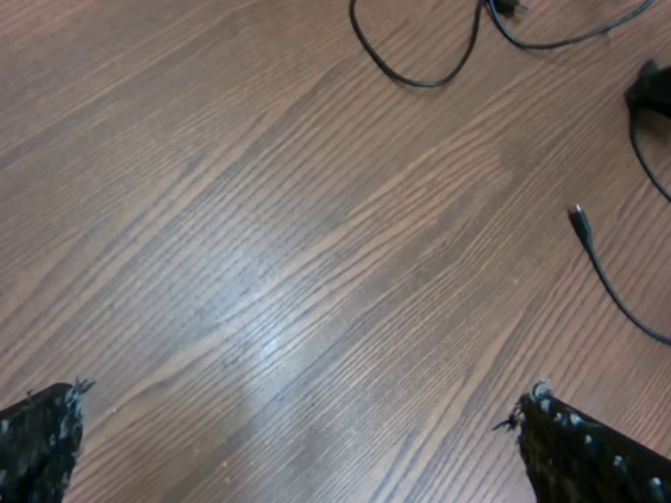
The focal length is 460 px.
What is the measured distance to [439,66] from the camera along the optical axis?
464 millimetres

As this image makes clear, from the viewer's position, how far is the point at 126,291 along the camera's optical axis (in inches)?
13.26

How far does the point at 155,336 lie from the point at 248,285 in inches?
3.11

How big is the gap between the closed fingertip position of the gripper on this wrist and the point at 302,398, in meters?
0.26

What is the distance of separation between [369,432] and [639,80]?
0.46 m

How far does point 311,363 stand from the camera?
354 mm

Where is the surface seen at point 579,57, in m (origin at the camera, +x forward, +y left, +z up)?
(0.510, -0.265, 0.211)

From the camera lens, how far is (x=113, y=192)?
1.167ft

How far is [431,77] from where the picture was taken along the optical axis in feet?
1.50

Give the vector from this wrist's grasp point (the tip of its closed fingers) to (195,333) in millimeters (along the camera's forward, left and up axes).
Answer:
(245, 100, -28)

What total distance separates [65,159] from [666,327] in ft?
1.81

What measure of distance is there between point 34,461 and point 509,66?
523 mm

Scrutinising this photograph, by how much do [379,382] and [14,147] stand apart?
1.140 feet

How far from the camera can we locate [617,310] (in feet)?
1.41

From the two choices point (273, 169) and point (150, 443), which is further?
point (273, 169)

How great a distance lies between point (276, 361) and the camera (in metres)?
0.35

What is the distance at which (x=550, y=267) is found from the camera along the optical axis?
426 mm

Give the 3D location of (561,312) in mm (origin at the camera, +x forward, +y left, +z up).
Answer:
(416, -200, -54)

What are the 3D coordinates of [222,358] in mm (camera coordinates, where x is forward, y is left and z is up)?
(339, 86, -81)

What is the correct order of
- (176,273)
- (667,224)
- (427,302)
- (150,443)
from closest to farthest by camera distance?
(150,443)
(176,273)
(427,302)
(667,224)

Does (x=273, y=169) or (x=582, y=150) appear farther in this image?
(x=582, y=150)

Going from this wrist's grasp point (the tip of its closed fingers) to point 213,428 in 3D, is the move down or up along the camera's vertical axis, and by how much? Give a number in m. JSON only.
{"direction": "down", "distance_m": 0.095}

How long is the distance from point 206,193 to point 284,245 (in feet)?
0.26

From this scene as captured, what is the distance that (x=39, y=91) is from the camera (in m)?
0.36

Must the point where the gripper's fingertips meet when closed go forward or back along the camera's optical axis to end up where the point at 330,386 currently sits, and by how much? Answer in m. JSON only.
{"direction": "forward", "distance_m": 0.257}

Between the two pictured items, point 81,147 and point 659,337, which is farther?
point 659,337

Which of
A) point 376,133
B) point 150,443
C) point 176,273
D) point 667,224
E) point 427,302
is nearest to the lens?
point 150,443
